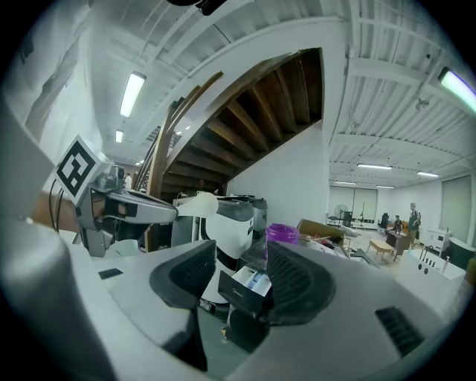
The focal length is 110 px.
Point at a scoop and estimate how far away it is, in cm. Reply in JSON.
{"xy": [197, 202], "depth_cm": 19.5}
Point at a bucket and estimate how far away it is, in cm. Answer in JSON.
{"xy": [281, 234], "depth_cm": 46.1}
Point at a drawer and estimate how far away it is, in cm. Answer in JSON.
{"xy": [250, 284], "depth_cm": 39.3}
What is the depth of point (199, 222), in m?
0.792
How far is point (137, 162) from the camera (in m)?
4.382
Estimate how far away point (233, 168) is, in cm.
223.5
